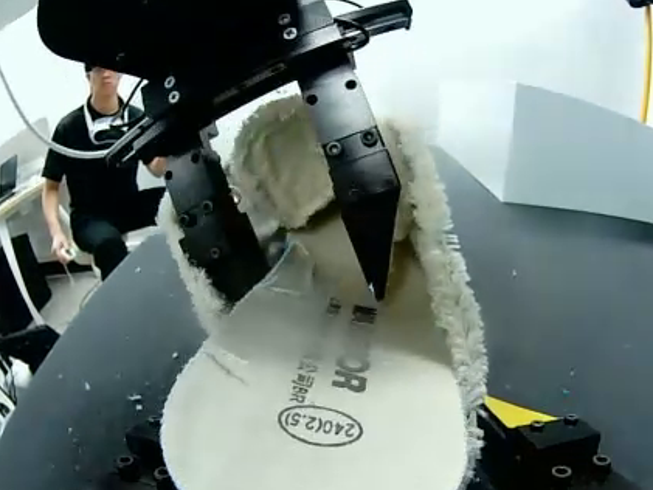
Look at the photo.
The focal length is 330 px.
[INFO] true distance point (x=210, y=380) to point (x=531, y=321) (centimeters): 17.1
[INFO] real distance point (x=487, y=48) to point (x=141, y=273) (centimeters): 143.4
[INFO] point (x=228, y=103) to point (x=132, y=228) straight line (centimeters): 142.2
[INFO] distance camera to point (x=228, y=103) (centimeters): 11.4
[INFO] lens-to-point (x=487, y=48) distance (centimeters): 107.1
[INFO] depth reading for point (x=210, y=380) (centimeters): 7.8
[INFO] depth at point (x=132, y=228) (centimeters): 127.4
